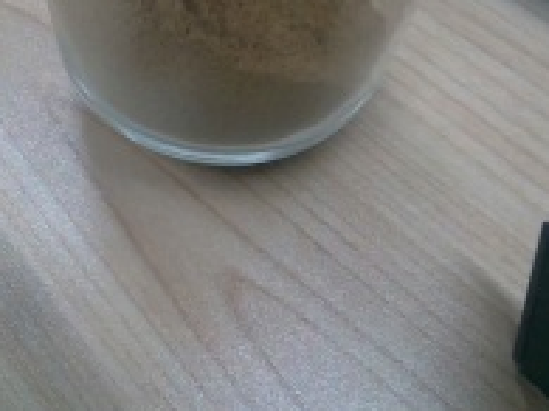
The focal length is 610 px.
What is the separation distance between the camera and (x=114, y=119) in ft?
0.26

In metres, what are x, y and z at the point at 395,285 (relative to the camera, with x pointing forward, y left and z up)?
(0.081, -0.015, -0.010)

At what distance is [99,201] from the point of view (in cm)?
7.8

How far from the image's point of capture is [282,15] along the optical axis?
0.200 feet

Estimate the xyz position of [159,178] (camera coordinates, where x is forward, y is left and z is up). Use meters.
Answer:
(0.081, 0.016, 0.004)

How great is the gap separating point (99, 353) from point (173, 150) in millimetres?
27

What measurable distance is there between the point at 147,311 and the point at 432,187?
0.139ft

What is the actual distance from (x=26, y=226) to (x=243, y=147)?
3.0 cm

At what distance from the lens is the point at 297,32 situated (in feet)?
0.21

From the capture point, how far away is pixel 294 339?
7.5 centimetres

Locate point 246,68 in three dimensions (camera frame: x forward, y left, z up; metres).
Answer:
(0.066, 0.003, 0.015)

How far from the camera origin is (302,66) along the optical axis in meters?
0.07

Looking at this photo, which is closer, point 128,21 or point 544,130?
point 128,21

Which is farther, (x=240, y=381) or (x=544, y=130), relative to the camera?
(x=544, y=130)

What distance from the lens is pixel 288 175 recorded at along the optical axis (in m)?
0.09

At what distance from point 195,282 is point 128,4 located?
34mm

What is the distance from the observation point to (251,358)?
0.07m

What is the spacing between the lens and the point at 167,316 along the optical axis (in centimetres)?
7.3

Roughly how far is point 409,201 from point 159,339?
3.9 centimetres

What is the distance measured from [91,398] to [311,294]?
0.096 ft

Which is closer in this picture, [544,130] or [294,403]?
[294,403]
